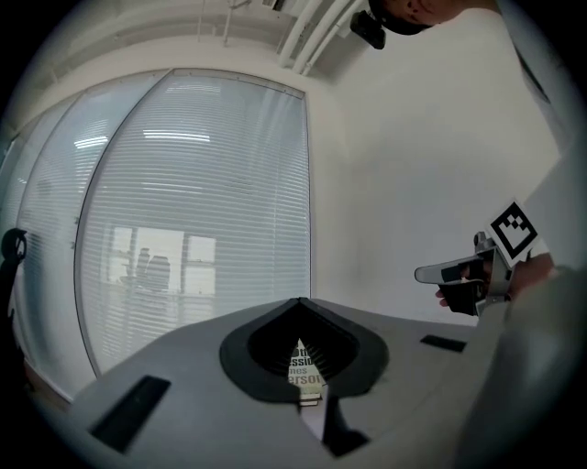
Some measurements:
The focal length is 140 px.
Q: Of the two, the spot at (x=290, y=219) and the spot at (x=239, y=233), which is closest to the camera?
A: The spot at (x=239, y=233)
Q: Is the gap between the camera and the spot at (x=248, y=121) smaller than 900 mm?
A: Yes
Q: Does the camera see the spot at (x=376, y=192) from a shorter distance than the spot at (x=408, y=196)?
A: No
